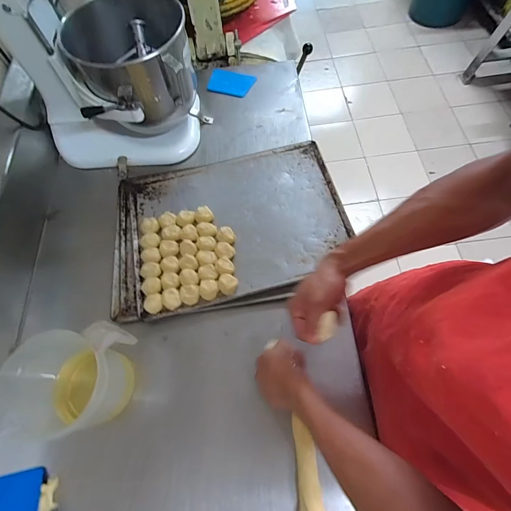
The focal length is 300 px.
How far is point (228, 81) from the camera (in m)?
0.845
